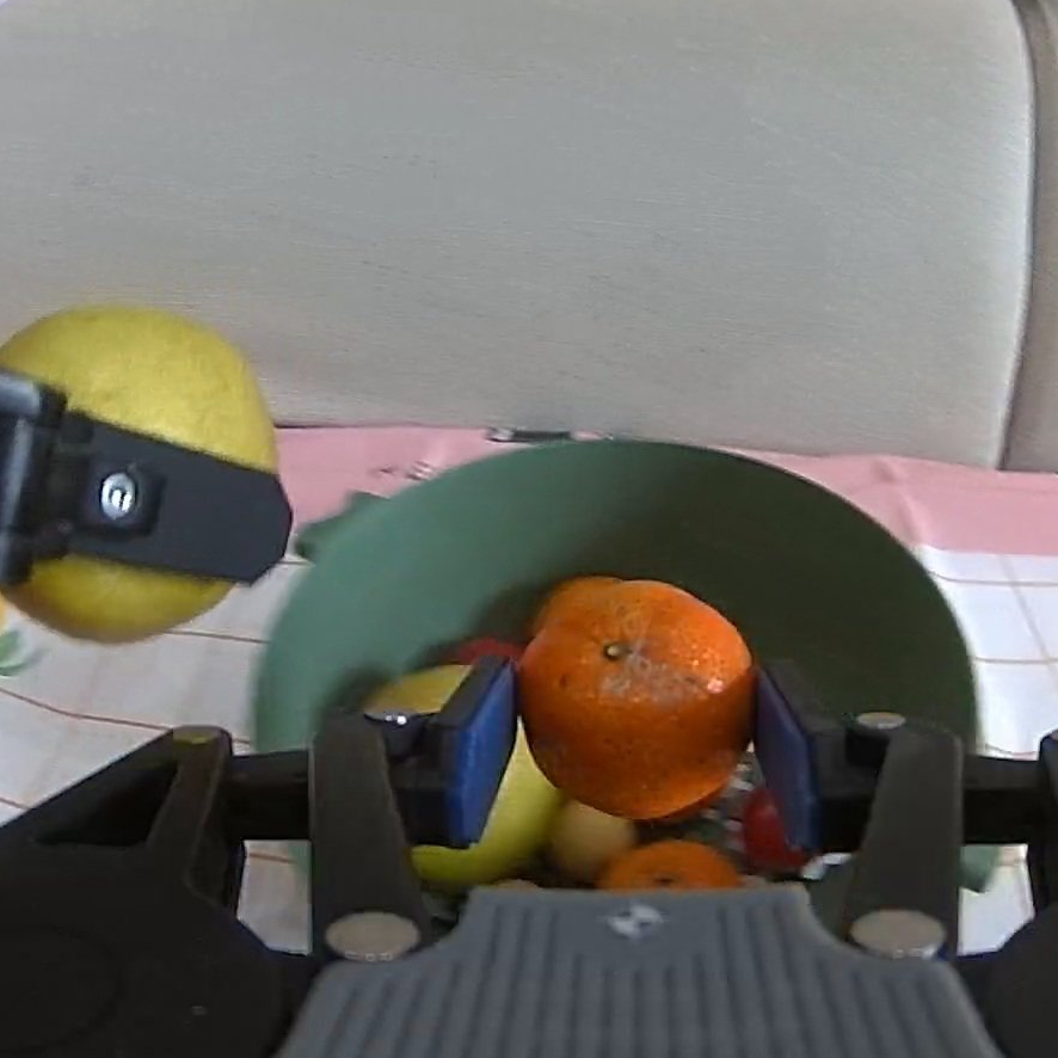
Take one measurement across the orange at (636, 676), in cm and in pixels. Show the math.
True size ≈ 3.7 cm
Edge pixels: (636, 580), (636, 819)
Size in pixels = 819 − 580 = 239 px
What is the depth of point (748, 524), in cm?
31.0
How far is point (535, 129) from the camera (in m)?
0.46
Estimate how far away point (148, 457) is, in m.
0.11
